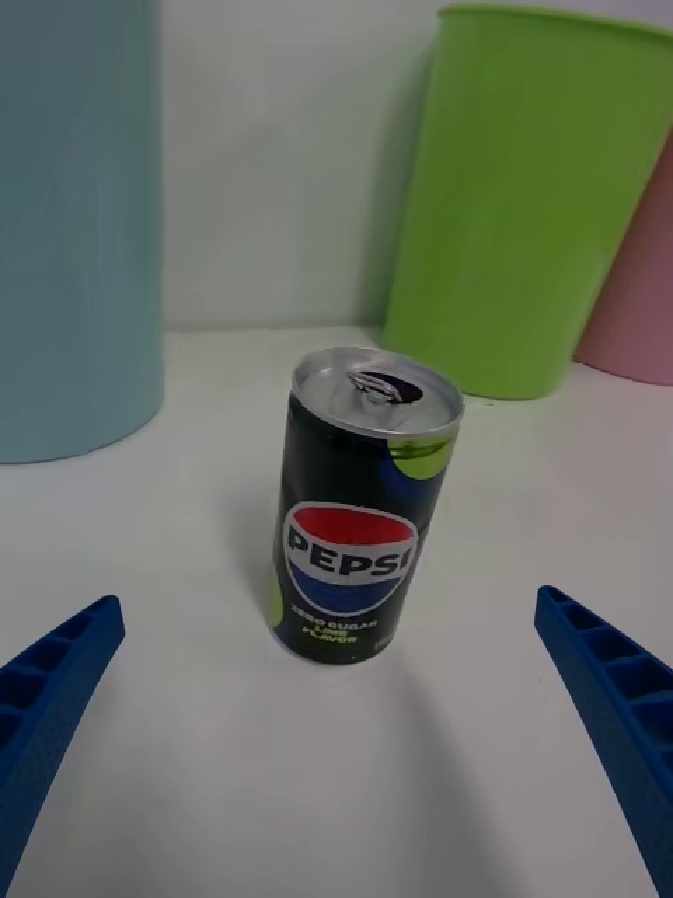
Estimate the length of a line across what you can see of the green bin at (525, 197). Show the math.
Actual size ≈ 14.4 cm
Opposite edges: (410, 184), (628, 223)
Apparent size = sqrt((628 - 410)^2 + (223 - 184)^2) = 221 px
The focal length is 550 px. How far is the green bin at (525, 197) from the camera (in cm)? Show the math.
Distance = focal length * actual size / apparent size = 550 * 14.4 / 221 = 35.8 cm
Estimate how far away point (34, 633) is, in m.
0.196
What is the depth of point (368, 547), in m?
0.167
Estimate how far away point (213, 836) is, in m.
0.149
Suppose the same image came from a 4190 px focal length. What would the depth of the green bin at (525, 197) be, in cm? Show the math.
Distance = focal length * actual size / apparent size = 4190 * 14.4 / 221 = 273.0 cm
